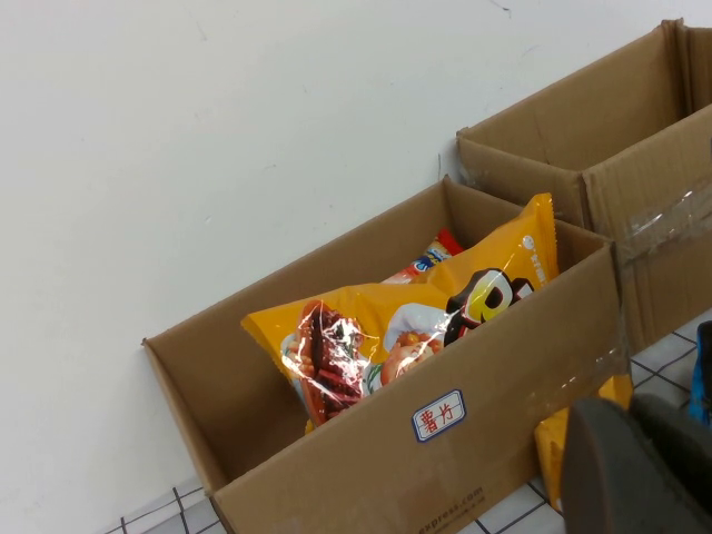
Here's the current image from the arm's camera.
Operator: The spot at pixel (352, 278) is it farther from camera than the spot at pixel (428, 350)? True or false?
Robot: True.
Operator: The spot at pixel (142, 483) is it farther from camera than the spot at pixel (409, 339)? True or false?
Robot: True.
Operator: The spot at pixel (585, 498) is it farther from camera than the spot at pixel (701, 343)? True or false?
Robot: False.
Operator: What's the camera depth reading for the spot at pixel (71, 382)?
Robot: Roughly 54.9 cm from the viewpoint.
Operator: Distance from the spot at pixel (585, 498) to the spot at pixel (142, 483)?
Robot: Somewhere around 57.5 cm.
